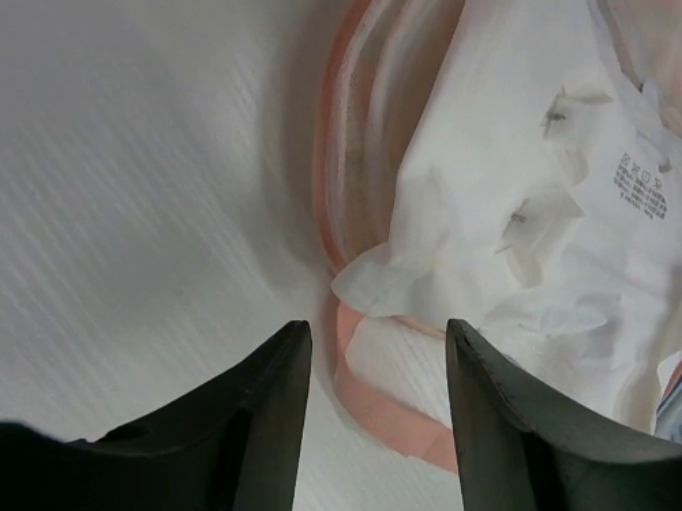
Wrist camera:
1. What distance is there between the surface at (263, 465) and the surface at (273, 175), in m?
0.118m
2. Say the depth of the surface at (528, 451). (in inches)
2.6in
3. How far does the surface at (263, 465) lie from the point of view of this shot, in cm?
9.4cm
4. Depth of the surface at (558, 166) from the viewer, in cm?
21.6cm
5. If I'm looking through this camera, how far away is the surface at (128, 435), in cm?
7.3cm
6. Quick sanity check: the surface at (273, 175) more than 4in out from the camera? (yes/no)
Yes
